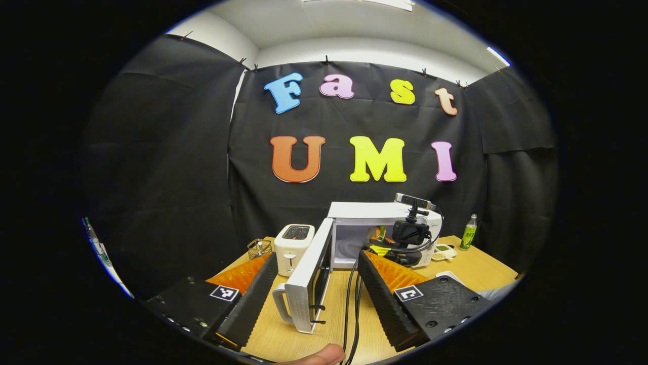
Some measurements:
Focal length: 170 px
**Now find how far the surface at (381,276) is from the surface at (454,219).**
1.137 m

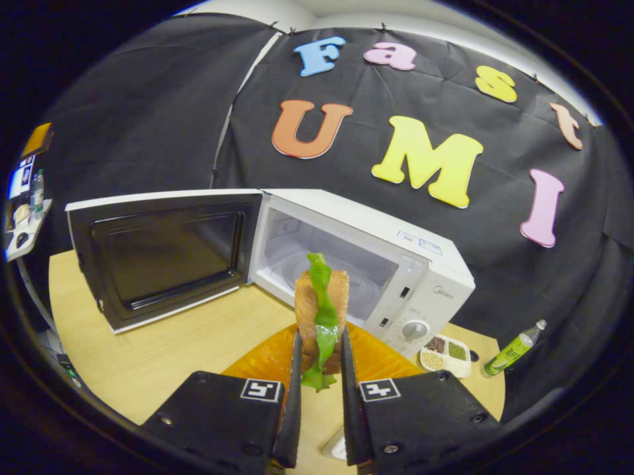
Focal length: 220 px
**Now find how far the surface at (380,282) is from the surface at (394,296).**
0.241 m

